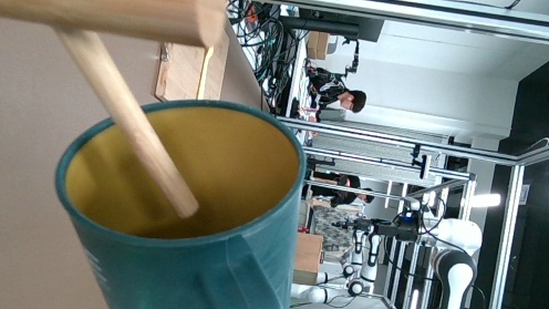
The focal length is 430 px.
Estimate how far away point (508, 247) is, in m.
1.83
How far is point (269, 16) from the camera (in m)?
1.35
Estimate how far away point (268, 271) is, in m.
0.14
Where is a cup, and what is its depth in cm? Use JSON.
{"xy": [196, 286], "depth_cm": 12.4}
